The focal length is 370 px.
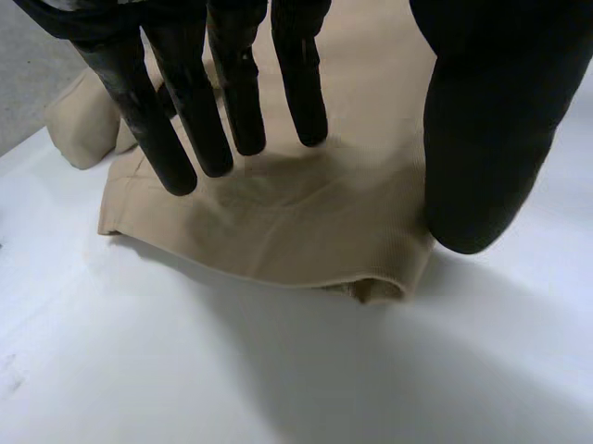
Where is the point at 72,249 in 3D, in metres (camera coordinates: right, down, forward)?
(-0.160, 0.017, 0.257)

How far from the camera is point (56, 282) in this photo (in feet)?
0.764

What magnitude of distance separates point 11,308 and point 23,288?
0.055 ft

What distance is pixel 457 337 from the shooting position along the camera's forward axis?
142 millimetres

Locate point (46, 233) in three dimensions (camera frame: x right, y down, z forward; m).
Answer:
(-0.203, 0.007, 0.292)

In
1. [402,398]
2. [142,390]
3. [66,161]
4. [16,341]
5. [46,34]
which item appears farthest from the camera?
[46,34]

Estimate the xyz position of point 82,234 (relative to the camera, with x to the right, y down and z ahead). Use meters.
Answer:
(-0.160, 0.007, 0.268)

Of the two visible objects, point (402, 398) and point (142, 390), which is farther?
point (142, 390)

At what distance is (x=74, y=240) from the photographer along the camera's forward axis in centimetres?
26.5

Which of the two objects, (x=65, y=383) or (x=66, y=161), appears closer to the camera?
(x=65, y=383)

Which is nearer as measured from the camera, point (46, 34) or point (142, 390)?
point (142, 390)

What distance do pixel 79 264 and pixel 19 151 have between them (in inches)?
17.19

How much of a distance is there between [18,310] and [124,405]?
4.94 inches

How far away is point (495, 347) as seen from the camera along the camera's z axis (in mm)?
136

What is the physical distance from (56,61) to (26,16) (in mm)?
70

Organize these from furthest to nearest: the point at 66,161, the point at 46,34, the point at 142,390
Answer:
the point at 46,34 > the point at 66,161 > the point at 142,390

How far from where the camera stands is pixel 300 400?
140 millimetres

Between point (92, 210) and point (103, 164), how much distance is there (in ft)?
0.263

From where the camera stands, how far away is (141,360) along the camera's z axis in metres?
0.168

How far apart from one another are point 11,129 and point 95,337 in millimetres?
609

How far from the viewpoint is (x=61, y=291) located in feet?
0.735

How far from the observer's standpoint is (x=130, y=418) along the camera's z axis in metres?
0.152

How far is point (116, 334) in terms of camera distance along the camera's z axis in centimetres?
18.2
